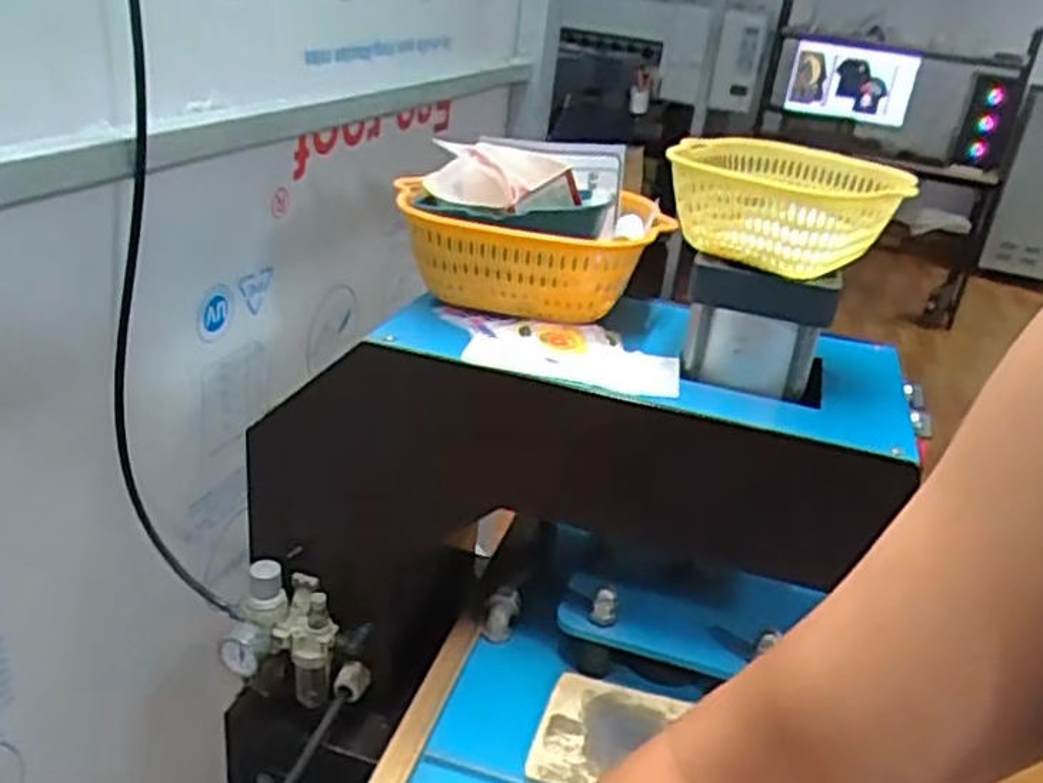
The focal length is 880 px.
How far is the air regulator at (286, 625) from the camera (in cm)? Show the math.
Edge pixels: (233, 628), (370, 681)
Actual span ≈ 13.7 cm
Span in pixels = √((370 - 233)² + (681 - 628)²) = 147 px
Depth = focal length · actual span / span in pixels = 880 · 13.7 / 147 = 82.0 cm
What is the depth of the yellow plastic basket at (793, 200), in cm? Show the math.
Edge pixels: (670, 147), (914, 197)
Actual span ≈ 19.7 cm
Span in pixels = √((914 - 670)² + (197 - 147)²) = 249 px
Depth = focal length · actual span / span in pixels = 880 · 19.7 / 249 = 69.6 cm
